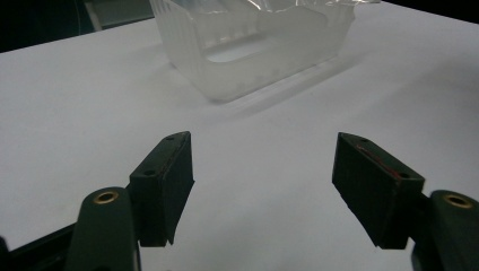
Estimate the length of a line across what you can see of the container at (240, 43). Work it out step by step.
True size ≈ 22.5 cm
Edge pixels: (166, 50), (338, 50)
Size in pixels = 338 − 166 = 172 px
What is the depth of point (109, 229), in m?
0.055
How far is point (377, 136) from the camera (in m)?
0.235
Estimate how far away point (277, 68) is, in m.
0.277
